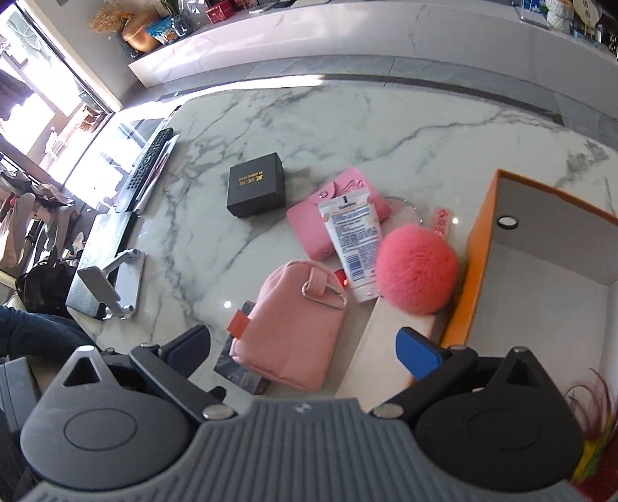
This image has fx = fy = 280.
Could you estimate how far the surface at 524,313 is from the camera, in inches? 8.8 in.
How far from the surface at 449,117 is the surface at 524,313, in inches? 11.1 in.
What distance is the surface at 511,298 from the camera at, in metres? 0.234 m.
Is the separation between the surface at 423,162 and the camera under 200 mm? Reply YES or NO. NO.
